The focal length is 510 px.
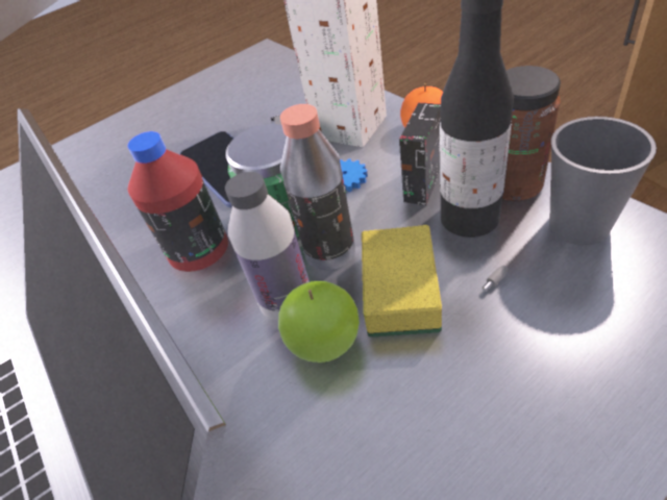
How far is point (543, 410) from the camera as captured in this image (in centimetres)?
37.7

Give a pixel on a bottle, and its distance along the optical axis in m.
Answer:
[175,204], 0.470 m

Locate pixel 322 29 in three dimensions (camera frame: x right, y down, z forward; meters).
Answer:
(-0.012, -0.236, 0.542)

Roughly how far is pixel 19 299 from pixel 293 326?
33.9 cm

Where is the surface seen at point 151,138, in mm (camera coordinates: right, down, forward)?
(-164, -101, 457)

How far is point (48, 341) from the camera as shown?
1.391 ft

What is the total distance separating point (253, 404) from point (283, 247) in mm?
132

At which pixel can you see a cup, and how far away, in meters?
(591, 191), 0.421 meters

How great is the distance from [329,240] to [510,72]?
0.23 m

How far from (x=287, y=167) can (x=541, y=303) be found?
0.25 m

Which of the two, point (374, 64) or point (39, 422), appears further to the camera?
point (374, 64)

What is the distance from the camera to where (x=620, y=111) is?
133.1 cm

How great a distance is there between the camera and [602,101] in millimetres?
2165

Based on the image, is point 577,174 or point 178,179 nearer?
point 577,174

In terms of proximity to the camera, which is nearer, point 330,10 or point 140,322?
point 140,322

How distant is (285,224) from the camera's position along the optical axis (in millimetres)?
407

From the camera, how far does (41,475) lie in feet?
1.28

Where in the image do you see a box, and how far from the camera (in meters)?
[420,153], 0.498 meters

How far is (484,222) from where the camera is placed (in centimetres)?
49.2

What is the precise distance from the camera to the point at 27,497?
1.247 feet
